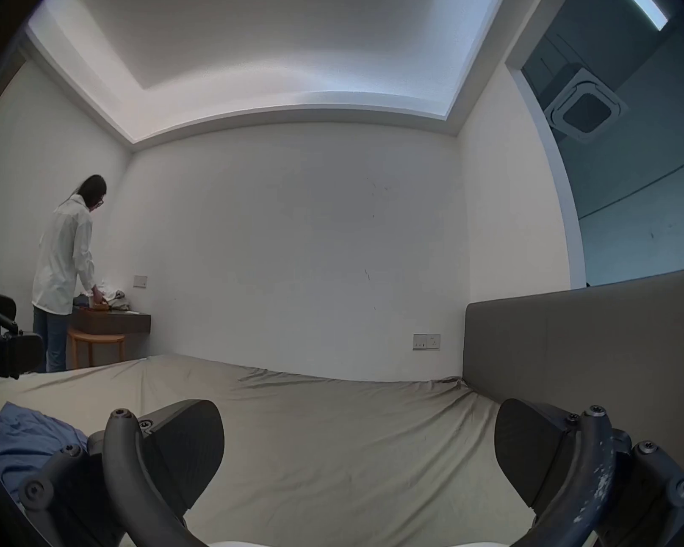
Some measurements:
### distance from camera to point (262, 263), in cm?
The camera is 152.0 centimetres from point (262, 263).

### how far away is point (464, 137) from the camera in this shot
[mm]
I'd say 1500 millimetres.

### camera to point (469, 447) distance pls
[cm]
Looks like 53.4 centimetres.

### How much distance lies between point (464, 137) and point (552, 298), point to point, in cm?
About 145.1 centimetres, straight-line.

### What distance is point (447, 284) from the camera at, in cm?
Approximately 143.9 centimetres.

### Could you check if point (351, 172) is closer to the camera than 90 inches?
yes

